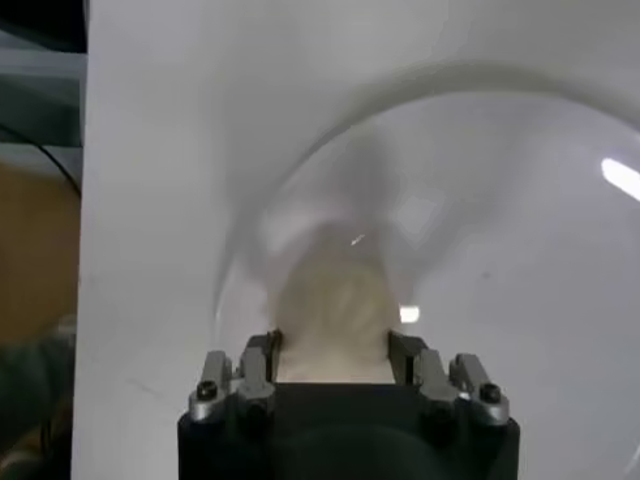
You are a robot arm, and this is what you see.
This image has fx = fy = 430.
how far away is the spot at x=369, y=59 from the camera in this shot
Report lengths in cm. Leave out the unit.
26.3
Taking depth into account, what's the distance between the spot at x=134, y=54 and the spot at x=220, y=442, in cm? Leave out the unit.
23.5
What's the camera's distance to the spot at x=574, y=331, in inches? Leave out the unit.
10.5
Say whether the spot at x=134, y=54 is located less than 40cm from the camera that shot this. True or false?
True
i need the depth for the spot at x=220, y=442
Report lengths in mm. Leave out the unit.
131
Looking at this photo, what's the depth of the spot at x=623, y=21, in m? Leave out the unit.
0.261
